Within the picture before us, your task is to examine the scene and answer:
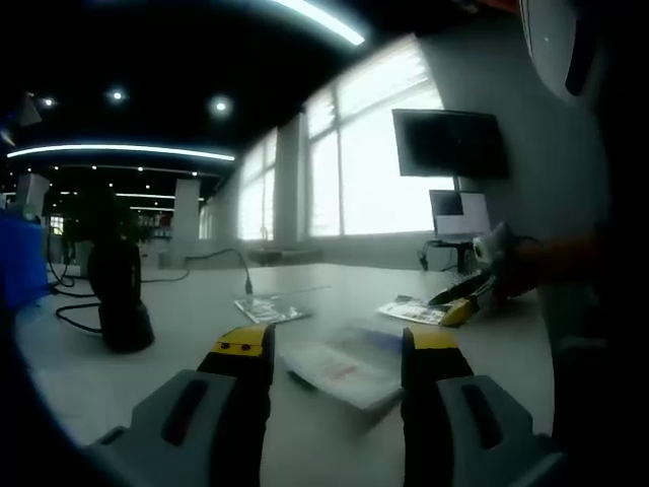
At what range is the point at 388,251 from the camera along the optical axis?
5.488 feet

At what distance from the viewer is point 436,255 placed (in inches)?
56.99

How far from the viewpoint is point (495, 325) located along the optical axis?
9.99 inches

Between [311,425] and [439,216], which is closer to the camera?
[311,425]

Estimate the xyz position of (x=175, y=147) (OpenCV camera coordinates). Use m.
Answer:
(-2.993, -1.803, 3.088)

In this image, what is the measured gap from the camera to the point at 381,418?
12.8cm

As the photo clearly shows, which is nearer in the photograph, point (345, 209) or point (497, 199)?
point (497, 199)

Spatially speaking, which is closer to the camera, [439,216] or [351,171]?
[439,216]

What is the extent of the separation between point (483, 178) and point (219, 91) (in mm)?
3340

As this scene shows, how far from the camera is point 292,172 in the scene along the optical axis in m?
2.67

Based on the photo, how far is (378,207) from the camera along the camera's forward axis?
1.76 m

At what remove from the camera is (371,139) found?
5.779ft

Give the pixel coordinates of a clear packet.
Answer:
[339, 371]

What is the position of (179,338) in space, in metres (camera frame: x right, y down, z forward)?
(-0.239, 0.154, 0.255)

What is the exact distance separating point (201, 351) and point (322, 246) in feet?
6.78

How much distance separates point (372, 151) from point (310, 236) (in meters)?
1.19

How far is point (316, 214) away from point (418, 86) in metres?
1.70

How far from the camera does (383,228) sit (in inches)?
68.02
